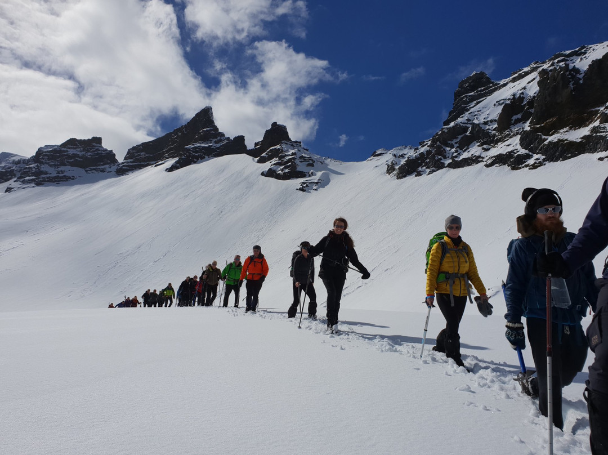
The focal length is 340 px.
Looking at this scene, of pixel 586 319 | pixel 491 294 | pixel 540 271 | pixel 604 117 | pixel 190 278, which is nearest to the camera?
pixel 540 271

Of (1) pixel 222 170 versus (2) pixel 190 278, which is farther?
(1) pixel 222 170

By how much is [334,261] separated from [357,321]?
9.94ft

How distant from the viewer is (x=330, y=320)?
6020mm

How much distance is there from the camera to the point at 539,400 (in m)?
2.58

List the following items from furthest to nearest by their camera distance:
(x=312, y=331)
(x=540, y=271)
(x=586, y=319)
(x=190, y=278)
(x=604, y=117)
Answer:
(x=604, y=117) → (x=190, y=278) → (x=586, y=319) → (x=312, y=331) → (x=540, y=271)

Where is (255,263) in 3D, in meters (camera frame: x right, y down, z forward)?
(-1.37, 1.02, 9.77)

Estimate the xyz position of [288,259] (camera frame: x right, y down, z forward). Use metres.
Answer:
(-1.55, 3.19, 34.53)

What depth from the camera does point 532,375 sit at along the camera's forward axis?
3.03 metres

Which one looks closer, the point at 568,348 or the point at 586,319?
the point at 568,348

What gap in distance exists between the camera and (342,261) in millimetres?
6191

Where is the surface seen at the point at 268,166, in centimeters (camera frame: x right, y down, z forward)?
(-761, -1309, 7444)

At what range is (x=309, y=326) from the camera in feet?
21.8

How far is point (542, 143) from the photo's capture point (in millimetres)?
35156

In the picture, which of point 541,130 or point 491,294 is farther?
point 541,130

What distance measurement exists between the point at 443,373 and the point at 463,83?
91.3 meters

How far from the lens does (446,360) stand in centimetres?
407

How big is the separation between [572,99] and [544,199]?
4333cm

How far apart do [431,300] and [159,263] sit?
4021cm

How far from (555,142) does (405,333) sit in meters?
36.7

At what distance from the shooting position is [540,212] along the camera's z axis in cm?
275

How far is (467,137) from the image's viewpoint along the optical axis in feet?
150

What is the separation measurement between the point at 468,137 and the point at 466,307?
130ft
